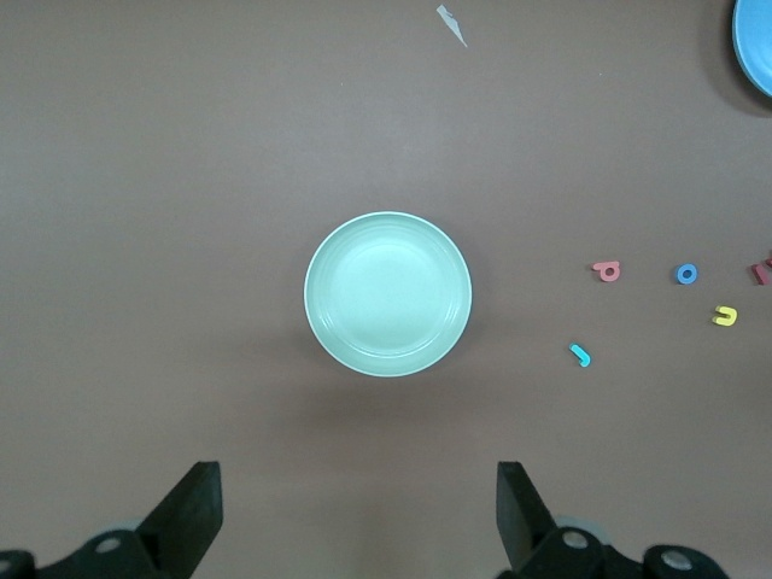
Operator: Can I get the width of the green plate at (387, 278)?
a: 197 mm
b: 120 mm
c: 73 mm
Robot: a
